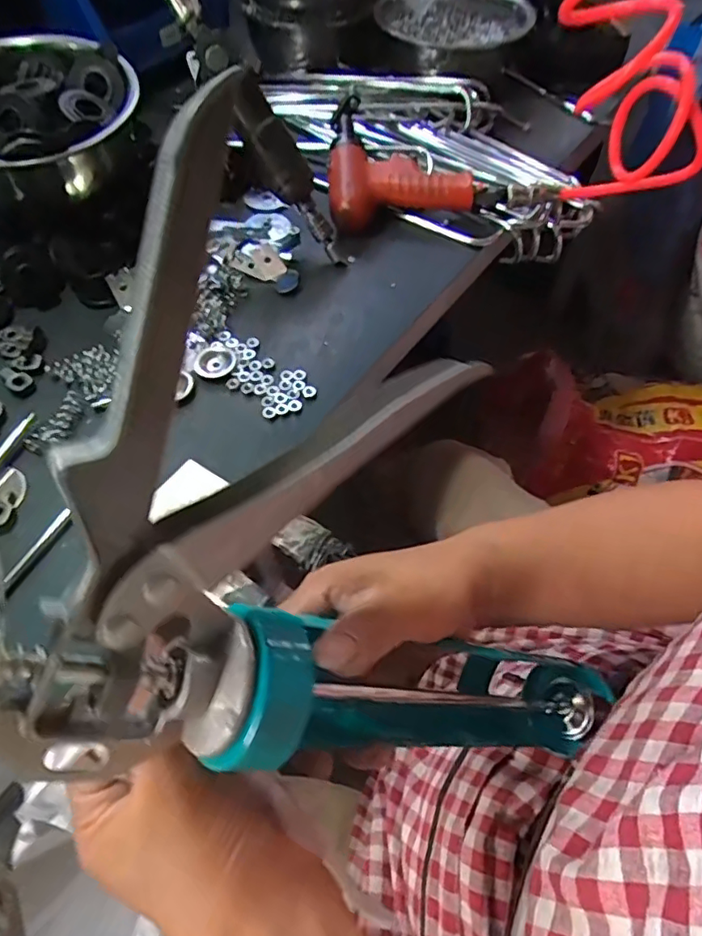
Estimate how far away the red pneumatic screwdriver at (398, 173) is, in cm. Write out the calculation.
Edge pixels: (327, 180), (473, 180)
Physical size across the view ≈ 15.0 cm
Size in pixels = 473 - 327 = 146 px
Focal length ≈ 560 px
Depth = focal length * physical size / size in pixels = 560 * 15.0 / 146 = 57.5 cm
